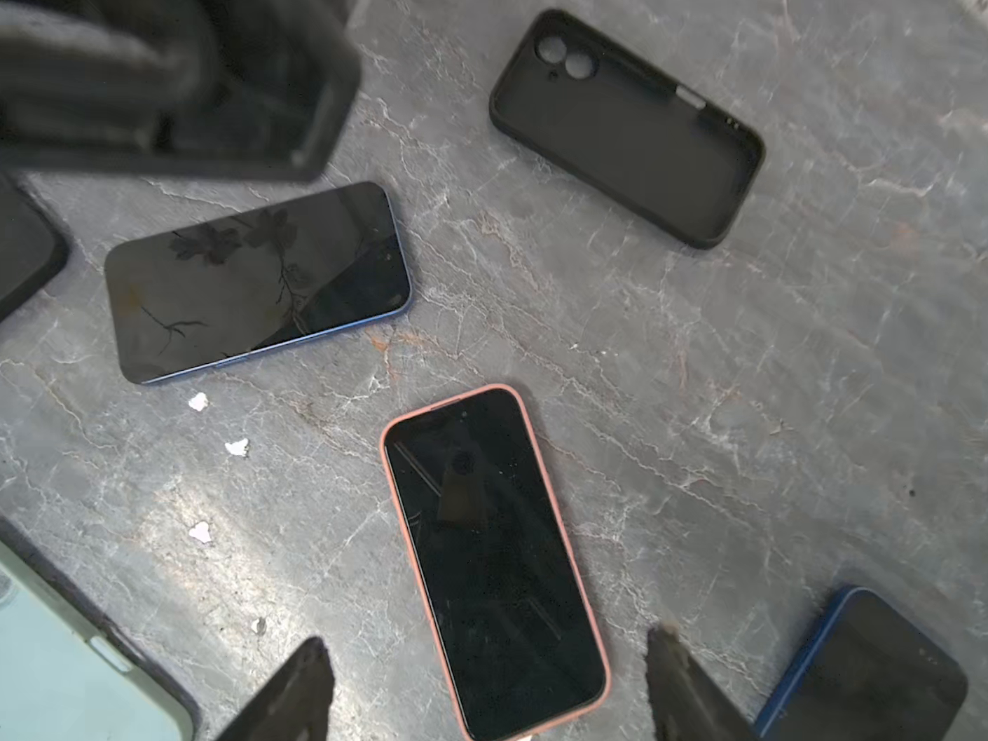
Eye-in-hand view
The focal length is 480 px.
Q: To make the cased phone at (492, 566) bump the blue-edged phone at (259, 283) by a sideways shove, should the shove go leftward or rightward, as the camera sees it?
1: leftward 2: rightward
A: 1: leftward
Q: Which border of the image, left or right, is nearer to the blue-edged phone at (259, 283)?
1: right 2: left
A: 2: left
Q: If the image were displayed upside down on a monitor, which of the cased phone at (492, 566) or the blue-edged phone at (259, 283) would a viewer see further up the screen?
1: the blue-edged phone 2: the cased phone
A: 2: the cased phone
